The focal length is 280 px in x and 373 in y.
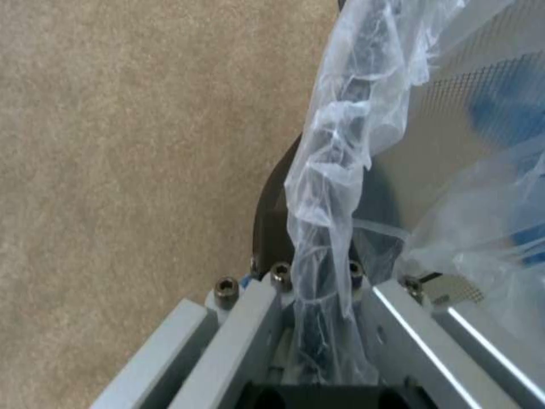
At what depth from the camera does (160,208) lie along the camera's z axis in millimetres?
390

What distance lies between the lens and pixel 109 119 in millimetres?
397

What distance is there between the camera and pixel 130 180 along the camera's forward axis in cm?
38.9

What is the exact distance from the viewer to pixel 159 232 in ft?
1.26

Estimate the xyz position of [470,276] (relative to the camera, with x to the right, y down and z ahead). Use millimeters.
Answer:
(159, 42, 219)

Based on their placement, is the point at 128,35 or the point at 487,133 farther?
the point at 128,35

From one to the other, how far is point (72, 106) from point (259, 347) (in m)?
0.44

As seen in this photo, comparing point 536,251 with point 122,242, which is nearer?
point 536,251

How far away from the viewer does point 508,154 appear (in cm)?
20.1

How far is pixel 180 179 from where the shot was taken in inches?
15.84

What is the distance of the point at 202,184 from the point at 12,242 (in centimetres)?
24.4

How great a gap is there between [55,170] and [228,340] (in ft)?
1.36

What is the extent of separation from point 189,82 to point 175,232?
178 mm

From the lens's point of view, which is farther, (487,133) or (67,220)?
(67,220)

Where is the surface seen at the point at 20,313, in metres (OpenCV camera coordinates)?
(-0.310, 0.099, 0.337)

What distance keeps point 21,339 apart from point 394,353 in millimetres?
432

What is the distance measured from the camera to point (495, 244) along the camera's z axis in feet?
0.69

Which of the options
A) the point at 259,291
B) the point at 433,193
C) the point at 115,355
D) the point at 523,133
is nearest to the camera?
the point at 259,291

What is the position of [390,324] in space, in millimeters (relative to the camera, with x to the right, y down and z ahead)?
(36, 26, 83)

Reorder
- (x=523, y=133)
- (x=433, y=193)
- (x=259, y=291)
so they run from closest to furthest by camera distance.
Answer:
(x=259, y=291) → (x=523, y=133) → (x=433, y=193)

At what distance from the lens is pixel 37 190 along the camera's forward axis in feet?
1.19

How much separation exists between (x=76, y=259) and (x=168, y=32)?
0.29m

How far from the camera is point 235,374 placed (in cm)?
6.5
